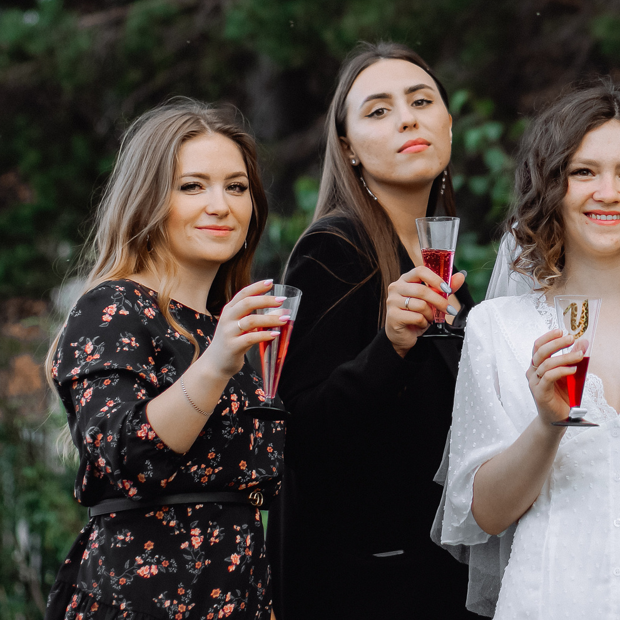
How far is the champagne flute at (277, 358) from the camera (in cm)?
427.0
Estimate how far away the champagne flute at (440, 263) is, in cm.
452.0
